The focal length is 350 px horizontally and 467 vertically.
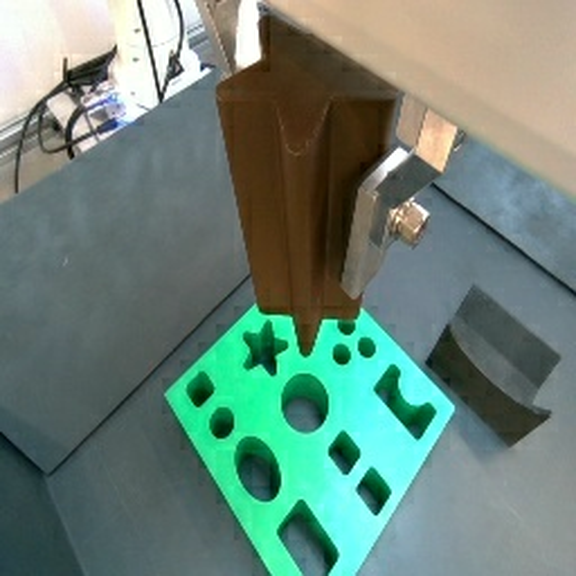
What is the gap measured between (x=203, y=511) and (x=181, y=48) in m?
0.52

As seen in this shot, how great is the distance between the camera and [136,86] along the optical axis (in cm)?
57.6

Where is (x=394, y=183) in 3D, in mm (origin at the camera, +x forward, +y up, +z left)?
(109, 25, -35)

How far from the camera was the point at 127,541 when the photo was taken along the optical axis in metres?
0.36

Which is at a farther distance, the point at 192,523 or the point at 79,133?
the point at 79,133

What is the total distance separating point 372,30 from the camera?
6.7 cm

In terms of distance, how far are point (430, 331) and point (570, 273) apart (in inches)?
9.77

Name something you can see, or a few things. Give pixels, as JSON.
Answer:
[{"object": "green board", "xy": [313, 428]}]

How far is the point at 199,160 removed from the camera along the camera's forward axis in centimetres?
46.2

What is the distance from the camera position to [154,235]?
436 millimetres

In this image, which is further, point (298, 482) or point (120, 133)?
point (120, 133)

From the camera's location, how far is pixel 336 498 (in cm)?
34.3

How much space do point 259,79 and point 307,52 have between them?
0.02 meters

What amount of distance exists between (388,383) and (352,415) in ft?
0.23

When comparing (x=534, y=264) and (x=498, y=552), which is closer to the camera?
(x=498, y=552)

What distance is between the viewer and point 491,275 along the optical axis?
53.1cm

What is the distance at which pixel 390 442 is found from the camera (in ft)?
1.21

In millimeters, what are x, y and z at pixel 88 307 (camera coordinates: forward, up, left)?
(398, -14, 219)
